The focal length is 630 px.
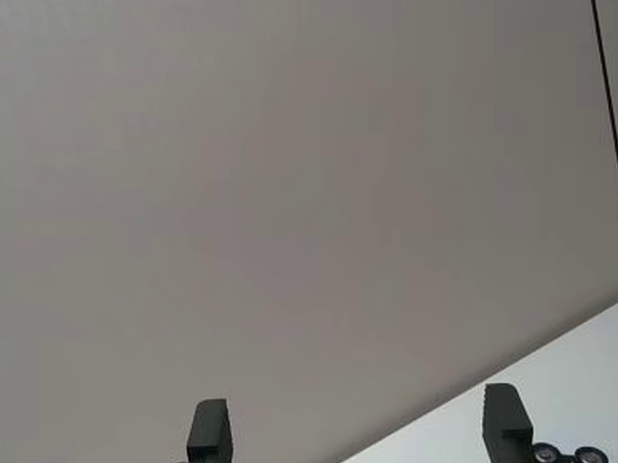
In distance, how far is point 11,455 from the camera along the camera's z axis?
0.384 meters

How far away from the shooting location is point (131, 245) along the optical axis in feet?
1.270

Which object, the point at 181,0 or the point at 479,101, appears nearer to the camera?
the point at 181,0

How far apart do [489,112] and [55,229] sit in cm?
31.5

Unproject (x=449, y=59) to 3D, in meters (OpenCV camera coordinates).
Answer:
(0.102, -0.124, 0.449)

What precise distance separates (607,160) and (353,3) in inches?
10.49

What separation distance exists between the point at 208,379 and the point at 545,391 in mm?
226

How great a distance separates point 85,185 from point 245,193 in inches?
3.85

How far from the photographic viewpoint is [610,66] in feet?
1.674

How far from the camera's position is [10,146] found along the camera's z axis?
1.153ft

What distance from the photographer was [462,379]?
50.5cm

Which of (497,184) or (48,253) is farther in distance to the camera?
(497,184)

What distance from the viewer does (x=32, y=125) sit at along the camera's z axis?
0.354m

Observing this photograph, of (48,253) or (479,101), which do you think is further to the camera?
(479,101)

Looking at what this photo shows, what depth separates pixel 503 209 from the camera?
0.492 meters

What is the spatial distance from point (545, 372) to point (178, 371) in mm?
252

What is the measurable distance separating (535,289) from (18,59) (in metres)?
0.415

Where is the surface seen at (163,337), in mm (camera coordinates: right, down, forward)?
(-93, 68, 406)

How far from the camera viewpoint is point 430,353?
48.9 cm

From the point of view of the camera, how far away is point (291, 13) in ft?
1.307

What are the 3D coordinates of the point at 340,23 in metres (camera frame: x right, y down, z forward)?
(0.021, -0.138, 0.412)
